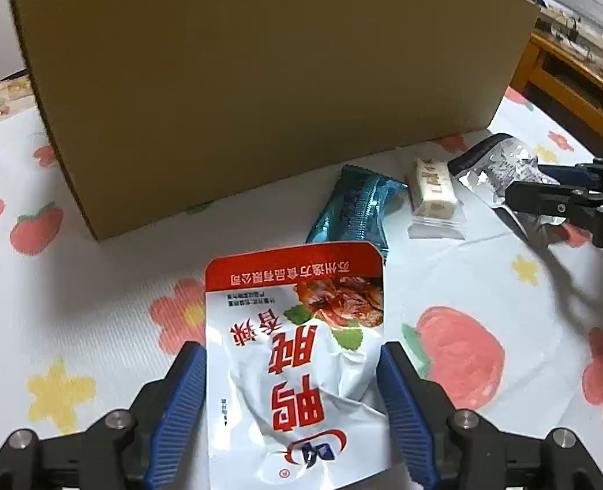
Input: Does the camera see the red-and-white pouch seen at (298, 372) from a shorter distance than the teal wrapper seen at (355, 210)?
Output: Yes.
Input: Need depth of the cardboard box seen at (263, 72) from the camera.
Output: 5 in.
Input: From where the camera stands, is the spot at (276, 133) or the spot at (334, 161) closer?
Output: The spot at (276, 133).
